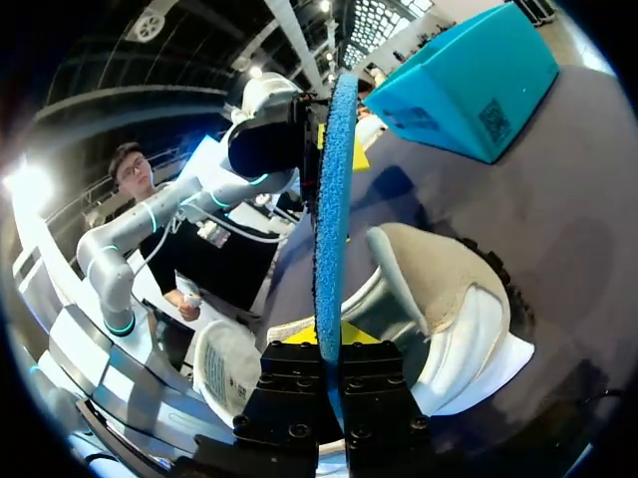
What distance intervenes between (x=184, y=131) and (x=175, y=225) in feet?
19.837

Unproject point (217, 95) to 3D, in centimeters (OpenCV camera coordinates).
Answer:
(-362.0, -471.0, 458.4)

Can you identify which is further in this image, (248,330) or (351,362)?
(248,330)

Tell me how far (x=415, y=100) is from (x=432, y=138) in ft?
0.337

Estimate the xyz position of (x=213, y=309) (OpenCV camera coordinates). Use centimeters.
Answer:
(-179.7, 97.0, 269.3)

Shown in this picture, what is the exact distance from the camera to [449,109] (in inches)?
6.63

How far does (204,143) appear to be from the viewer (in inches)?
58.50

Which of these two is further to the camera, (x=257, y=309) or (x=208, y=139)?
(x=208, y=139)

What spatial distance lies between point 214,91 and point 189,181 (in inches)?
261.81

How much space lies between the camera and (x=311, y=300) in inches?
15.24

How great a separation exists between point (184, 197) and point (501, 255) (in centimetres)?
74.6

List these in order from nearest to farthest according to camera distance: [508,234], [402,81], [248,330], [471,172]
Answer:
[508,234]
[402,81]
[471,172]
[248,330]

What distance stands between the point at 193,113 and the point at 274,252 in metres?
6.264

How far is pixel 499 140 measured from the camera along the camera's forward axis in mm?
165

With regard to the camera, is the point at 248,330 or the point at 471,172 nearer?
the point at 471,172

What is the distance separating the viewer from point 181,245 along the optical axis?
711 millimetres

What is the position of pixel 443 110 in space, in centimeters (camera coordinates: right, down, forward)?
(12.7, -15.7, 18.2)

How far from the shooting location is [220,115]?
509.1 cm

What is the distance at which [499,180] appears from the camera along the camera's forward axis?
0.168 meters

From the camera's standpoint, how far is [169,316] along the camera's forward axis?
6.451ft

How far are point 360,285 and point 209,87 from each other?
6.993 m

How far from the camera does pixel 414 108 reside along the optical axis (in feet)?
0.796

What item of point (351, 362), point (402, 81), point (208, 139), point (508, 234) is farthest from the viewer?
point (208, 139)
